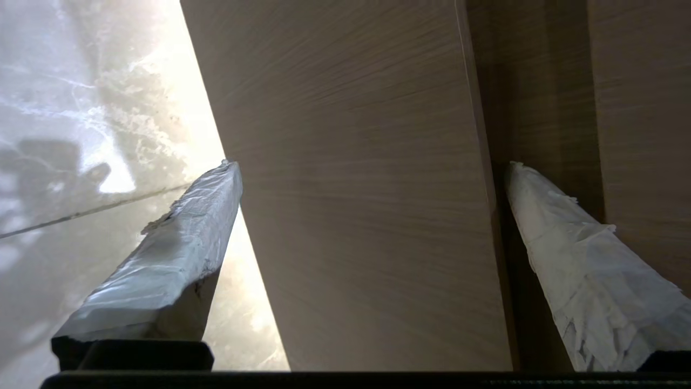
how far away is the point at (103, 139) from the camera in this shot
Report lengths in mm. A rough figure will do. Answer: ~480 mm
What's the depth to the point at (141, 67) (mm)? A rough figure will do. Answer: ~512 mm
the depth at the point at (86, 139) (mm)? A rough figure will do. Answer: ~468 mm
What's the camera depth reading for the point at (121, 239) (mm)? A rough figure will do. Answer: ~490 mm
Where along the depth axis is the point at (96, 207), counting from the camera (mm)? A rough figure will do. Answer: ~472 mm
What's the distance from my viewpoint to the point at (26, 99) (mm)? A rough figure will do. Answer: ~433 mm
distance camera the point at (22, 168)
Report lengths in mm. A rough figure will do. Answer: ~429 mm
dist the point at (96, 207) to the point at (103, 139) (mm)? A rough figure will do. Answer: ~94 mm
